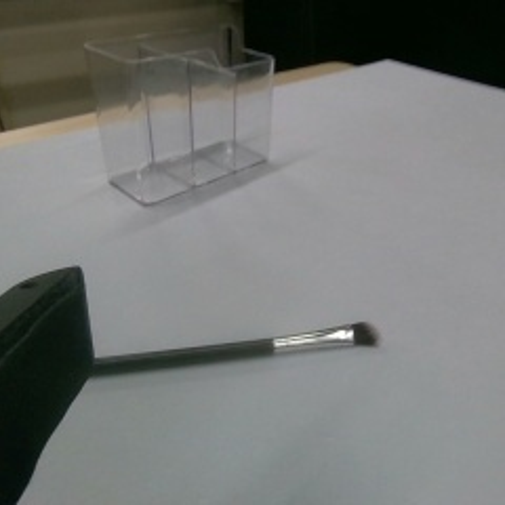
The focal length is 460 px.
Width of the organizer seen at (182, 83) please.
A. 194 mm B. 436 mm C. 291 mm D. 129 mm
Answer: D
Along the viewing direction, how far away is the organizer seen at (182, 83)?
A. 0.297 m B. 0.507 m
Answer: A
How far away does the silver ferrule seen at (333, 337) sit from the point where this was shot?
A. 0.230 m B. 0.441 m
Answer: A
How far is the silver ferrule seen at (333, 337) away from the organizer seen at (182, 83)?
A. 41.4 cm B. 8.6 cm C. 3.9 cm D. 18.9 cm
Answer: D
